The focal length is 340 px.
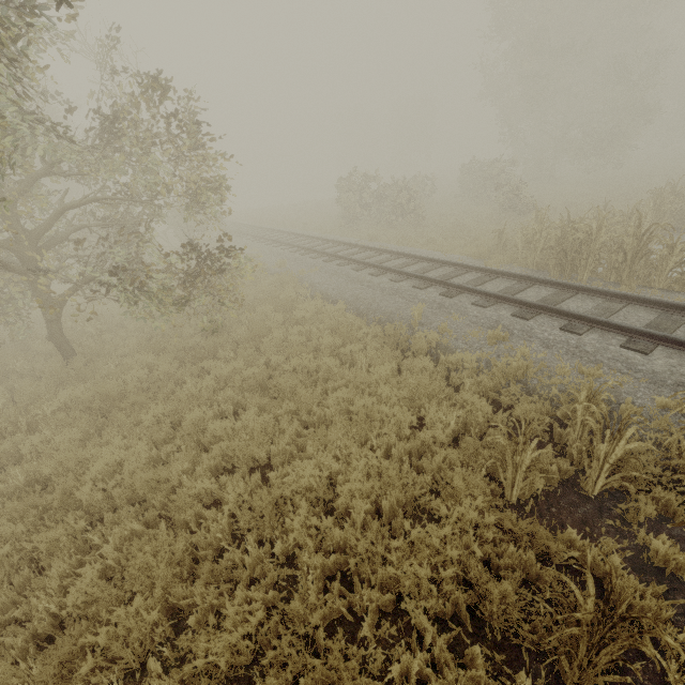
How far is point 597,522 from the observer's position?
163 inches

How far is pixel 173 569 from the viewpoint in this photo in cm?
369

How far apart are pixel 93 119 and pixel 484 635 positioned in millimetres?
10908

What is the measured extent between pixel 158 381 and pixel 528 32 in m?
32.3

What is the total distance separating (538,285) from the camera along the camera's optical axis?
8.84 meters

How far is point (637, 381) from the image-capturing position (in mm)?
5418

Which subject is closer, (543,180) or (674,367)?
(674,367)

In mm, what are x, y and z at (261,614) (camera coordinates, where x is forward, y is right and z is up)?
(3207, -757, -2551)

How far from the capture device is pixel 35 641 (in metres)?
3.69

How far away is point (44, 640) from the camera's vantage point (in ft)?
12.2

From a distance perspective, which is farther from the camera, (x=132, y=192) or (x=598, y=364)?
(x=132, y=192)

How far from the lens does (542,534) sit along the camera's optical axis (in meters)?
3.46

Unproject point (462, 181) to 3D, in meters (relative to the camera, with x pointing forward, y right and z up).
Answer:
(26.92, 9.46, 12.66)

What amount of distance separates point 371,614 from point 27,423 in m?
7.35

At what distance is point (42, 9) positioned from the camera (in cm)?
350

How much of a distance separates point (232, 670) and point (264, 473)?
96.0 inches

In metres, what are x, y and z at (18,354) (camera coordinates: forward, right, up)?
(9.69, -9.16, -0.35)

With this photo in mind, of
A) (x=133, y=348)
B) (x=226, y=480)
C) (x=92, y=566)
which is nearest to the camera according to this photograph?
(x=92, y=566)

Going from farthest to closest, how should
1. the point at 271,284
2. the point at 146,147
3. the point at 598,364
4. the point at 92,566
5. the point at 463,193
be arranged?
the point at 463,193, the point at 271,284, the point at 146,147, the point at 598,364, the point at 92,566

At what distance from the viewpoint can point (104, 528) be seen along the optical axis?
14.6 feet

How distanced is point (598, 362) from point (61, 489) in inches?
343

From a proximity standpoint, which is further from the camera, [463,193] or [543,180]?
[543,180]
